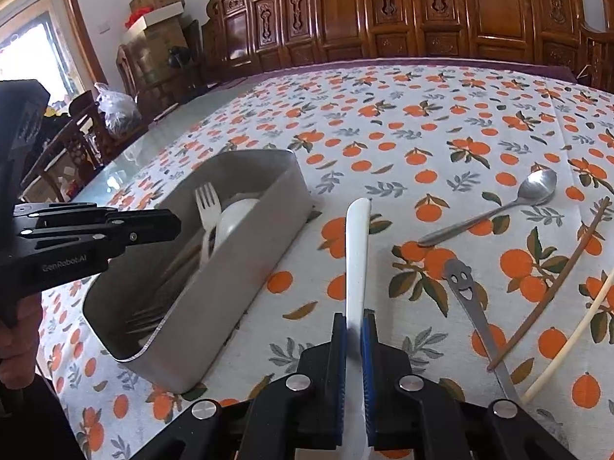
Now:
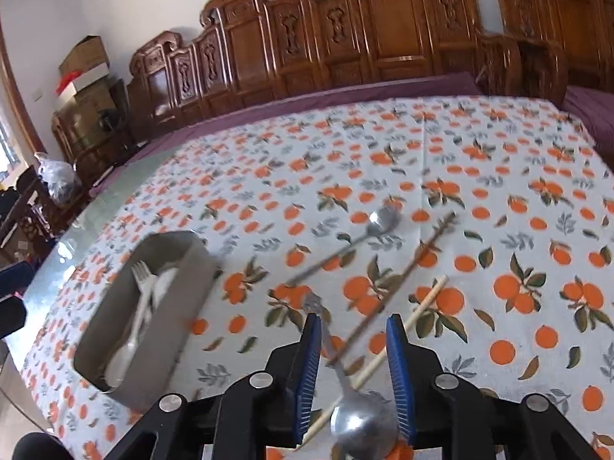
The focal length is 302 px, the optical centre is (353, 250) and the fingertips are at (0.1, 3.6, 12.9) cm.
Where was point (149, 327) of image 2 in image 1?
[203, 273]
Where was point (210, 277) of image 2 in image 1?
[302, 218]
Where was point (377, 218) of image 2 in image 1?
[539, 180]
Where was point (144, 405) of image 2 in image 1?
[176, 384]
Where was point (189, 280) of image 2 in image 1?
[272, 216]
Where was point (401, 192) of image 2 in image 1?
[547, 162]
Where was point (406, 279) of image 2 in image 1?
[574, 264]
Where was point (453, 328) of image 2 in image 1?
out of view
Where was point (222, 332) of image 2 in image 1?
[317, 295]
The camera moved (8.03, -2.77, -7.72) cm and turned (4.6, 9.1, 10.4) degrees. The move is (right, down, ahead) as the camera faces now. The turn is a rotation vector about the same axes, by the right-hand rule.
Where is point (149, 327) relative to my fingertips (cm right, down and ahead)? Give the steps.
In image 1: (203, 273)
Lens distortion: too large to triangulate
Depth ≈ 22.5 cm
Right of the camera ≈ -18.8 cm
Down from the camera ≈ 7.1 cm
Offset = (right, down, depth) - fingertips = (-18.8, 7.1, 22.5) - (0.1, 3.6, 12.9) = (-18.9, 3.5, 9.6) cm
If I closed now, would that point be between the fingertips? no
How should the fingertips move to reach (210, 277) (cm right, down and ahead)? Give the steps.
In image 1: (302, 218)
Lens distortion: too large to triangulate
Depth ≈ 31.8 cm
Right of the camera ≈ -16.5 cm
Down from the camera ≈ 3.2 cm
Offset = (right, down, depth) - fingertips = (-16.5, 3.2, 31.8) - (0.1, 3.6, 12.9) = (-16.6, -0.4, 18.9) cm
If I closed now, would that point be between the fingertips? no
